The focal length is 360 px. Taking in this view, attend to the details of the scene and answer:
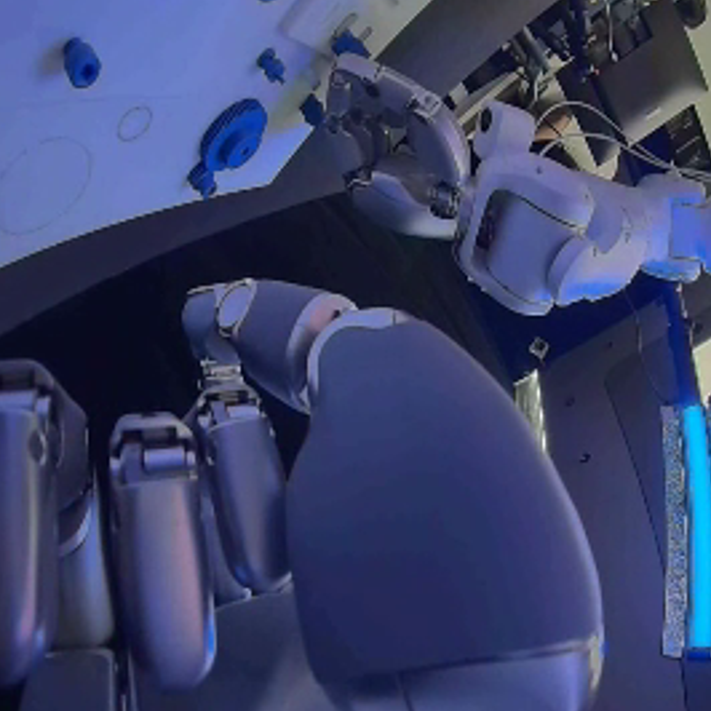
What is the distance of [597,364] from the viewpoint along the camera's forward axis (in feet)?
7.553

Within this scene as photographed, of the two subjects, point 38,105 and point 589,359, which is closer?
point 38,105

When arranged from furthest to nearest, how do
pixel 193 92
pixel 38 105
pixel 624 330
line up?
pixel 624 330, pixel 193 92, pixel 38 105

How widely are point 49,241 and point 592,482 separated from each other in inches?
87.42

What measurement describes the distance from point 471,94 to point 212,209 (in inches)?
59.67

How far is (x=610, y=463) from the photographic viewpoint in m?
1.693

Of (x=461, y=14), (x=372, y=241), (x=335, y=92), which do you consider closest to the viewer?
(x=335, y=92)

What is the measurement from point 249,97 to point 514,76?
63.59 inches

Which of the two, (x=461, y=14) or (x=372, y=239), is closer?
(x=461, y=14)

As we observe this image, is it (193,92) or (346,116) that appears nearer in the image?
(193,92)

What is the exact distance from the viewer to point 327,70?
0.959ft

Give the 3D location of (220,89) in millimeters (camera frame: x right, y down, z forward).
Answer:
(-88, -148, 211)

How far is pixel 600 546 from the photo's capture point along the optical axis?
4.650ft

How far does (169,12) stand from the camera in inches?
4.82

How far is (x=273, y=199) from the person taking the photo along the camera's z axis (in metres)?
0.519

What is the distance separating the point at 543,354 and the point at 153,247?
2.908 meters

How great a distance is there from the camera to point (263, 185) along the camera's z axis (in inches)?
16.57

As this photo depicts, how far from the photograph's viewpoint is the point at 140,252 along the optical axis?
32.4 cm

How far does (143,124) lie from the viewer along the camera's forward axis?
179 millimetres

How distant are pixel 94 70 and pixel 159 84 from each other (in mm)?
71

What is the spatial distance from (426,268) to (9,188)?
2.258m

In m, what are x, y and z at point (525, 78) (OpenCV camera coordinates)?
(0.773, -0.979, 1.355)

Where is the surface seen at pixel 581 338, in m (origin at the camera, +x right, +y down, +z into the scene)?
(1.799, -0.126, 2.588)
